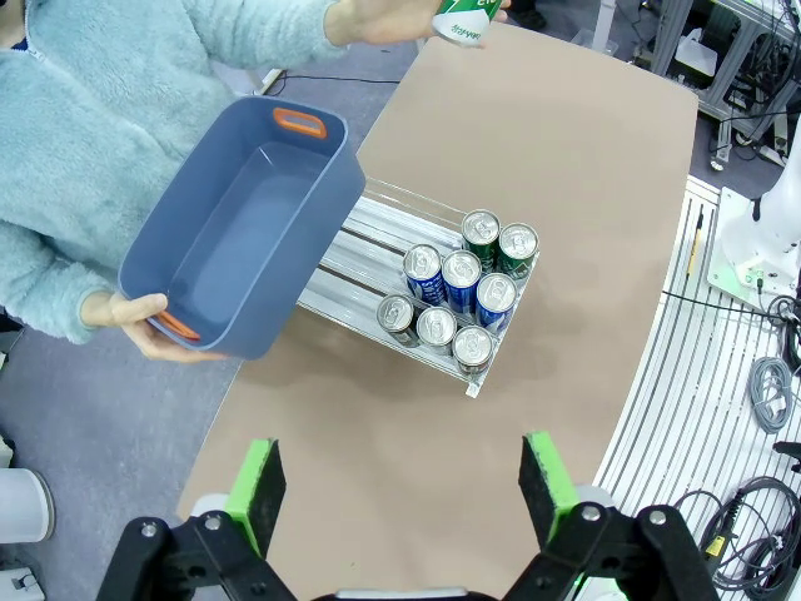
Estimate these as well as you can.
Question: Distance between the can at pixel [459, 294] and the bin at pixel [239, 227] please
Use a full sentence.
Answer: As the crow flies, the can at pixel [459, 294] to the bin at pixel [239, 227] is 31.3 cm.

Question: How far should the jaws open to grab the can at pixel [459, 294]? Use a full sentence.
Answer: To grasp the can at pixel [459, 294], the gripper must open about 4.1 cm.

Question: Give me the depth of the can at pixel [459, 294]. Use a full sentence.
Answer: The distance between the lens and the can at pixel [459, 294] is 59.4 cm.

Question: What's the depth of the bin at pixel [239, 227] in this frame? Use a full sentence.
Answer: Seen from the camera, the bin at pixel [239, 227] lies at a depth of 58.3 cm.

